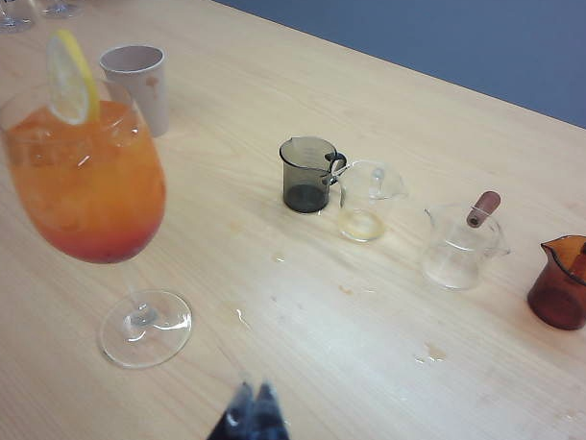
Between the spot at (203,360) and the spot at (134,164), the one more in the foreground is the spot at (134,164).
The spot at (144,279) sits 39.7 centimeters from the camera.
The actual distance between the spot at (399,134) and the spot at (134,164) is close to 43.4 centimeters.
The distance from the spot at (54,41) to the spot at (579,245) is 41.1 centimeters.
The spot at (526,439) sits 30.4 centimeters from the camera.
